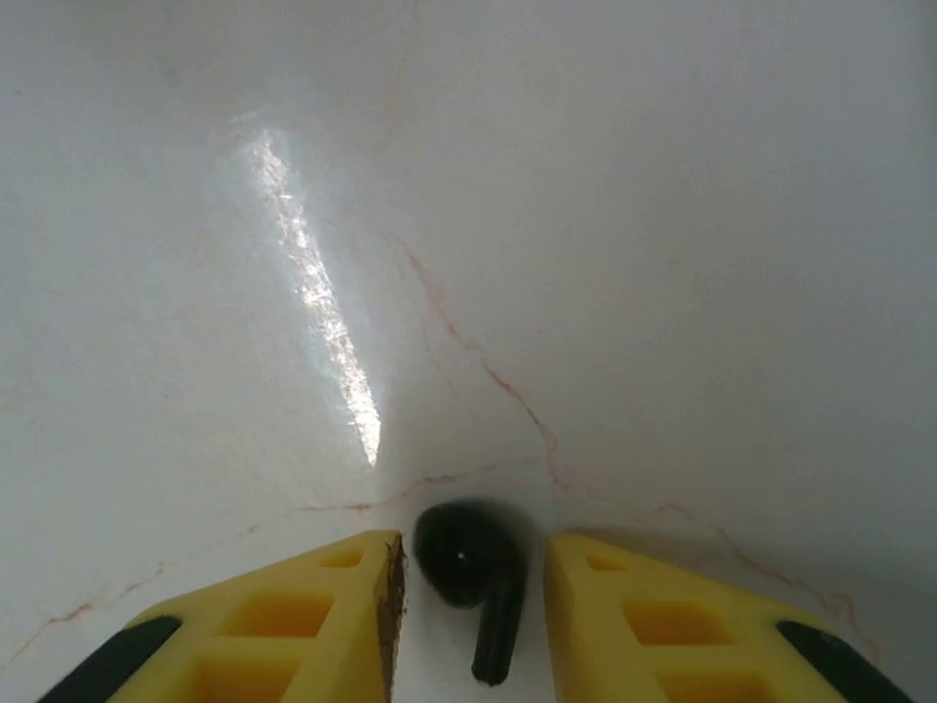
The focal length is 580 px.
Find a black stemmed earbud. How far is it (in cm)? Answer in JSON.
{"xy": [470, 557], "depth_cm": 8.7}
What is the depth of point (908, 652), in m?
0.085
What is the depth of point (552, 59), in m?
0.075
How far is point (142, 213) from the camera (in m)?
0.094
